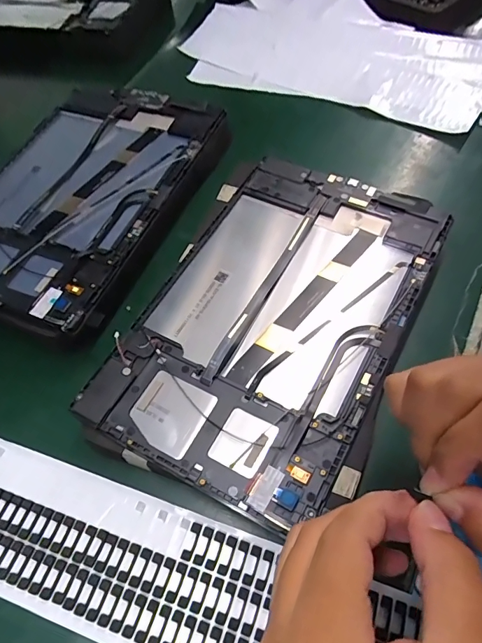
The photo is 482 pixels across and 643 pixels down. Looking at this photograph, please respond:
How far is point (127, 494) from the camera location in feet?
0.752

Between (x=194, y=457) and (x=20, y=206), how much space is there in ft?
0.791

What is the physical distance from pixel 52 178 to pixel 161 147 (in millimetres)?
90

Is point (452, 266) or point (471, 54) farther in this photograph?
point (471, 54)

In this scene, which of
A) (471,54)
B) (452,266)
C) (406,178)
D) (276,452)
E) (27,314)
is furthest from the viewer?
(471,54)

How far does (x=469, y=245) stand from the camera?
1.029ft

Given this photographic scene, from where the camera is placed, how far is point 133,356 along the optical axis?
25.0 centimetres

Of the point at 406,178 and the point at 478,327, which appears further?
the point at 406,178

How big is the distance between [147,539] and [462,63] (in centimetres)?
49.7

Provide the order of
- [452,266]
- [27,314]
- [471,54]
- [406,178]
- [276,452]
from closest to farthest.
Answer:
1. [276,452]
2. [27,314]
3. [452,266]
4. [406,178]
5. [471,54]

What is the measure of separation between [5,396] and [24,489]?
66 millimetres

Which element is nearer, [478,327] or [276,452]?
[276,452]

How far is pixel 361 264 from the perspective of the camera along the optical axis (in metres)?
0.280

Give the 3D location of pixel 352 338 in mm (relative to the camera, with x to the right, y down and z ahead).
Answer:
(67, 13, 248)

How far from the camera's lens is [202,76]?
0.459 metres

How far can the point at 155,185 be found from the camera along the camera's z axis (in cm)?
33.3

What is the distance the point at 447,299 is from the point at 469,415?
17.9cm

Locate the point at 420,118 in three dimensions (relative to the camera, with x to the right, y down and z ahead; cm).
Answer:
(16.0, -17.6, 38.9)

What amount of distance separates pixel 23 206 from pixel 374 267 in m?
0.263

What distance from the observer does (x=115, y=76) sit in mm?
522

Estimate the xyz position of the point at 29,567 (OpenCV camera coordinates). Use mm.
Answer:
(-114, 134, 212)

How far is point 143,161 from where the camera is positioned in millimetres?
353

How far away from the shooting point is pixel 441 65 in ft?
1.408
